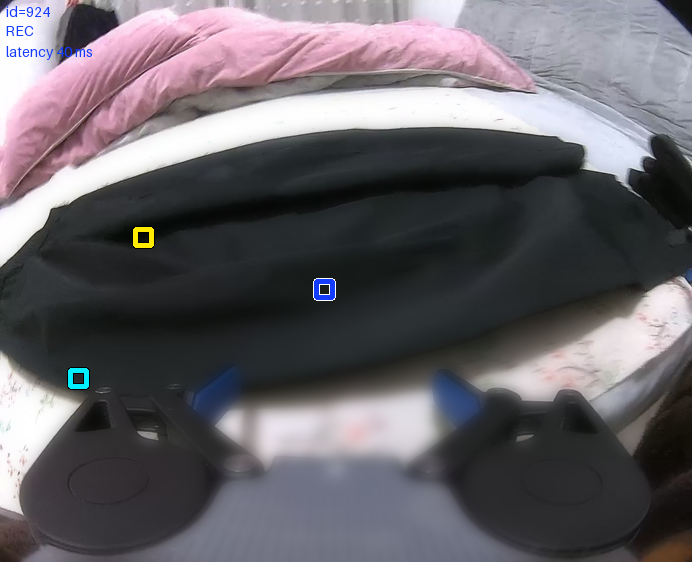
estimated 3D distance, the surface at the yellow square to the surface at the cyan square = 165 mm
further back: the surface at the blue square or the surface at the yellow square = The surface at the yellow square
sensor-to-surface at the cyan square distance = 169 mm
